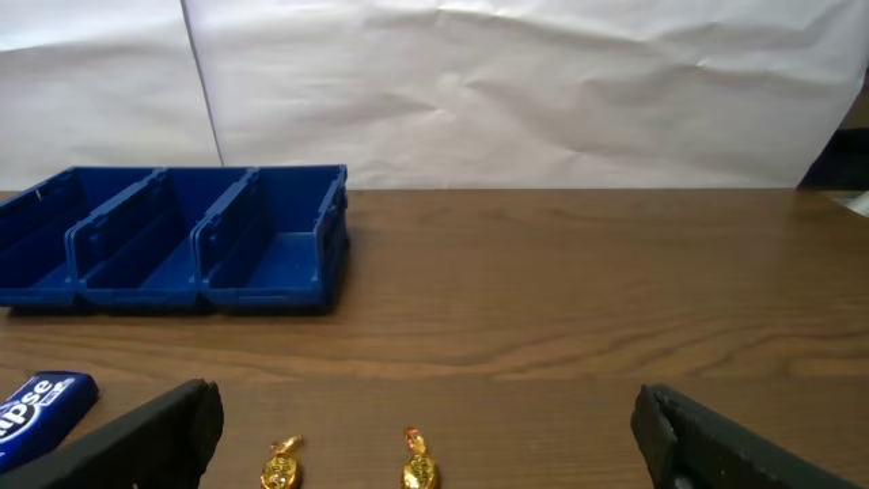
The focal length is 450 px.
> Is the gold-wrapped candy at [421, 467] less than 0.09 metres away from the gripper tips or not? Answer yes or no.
No
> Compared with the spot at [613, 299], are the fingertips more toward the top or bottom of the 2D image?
Bottom
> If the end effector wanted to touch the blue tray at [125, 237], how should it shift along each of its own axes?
0.284 metres left, then 0.107 metres down, then 0.280 metres forward
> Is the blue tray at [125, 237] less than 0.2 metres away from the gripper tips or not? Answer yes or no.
No
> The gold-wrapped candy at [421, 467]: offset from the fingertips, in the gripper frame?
0.008 metres left, then 0.152 metres down, then 0.087 metres forward
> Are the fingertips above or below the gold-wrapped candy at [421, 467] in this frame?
Above
